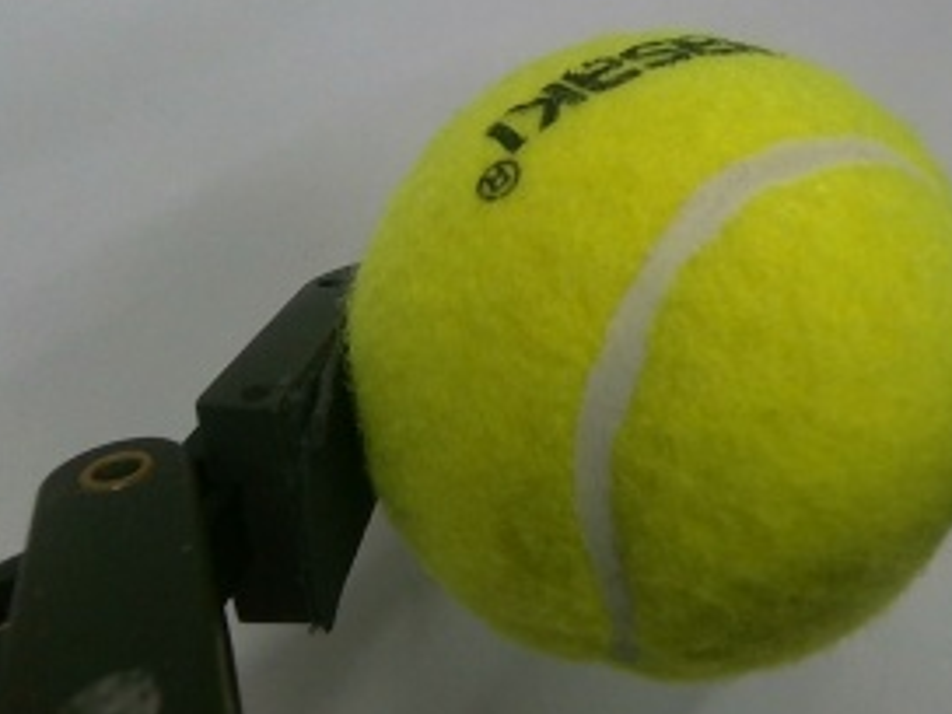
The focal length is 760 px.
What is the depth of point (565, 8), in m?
0.179
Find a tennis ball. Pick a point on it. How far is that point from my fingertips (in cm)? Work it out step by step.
Where the fingertips would meet: at (638, 314), depth ≈ 11.2 cm
Tennis ball: at (677, 313), depth ≈ 5.9 cm
Ahead = object depth - fingertip depth = 5.9 - 11.2 = -5.3 cm
Right of the fingertips ≈ -0.2 cm
Down from the fingertips ≈ -0.1 cm
Total distance = sqrt(ahead^2 + right^2 + down^2) = sqrt((-5.3)^2 + (-0.2)^2 + (-0.1)^2) = 5.3 cm
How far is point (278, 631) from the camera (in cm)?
11.8
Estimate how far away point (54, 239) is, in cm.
13.4
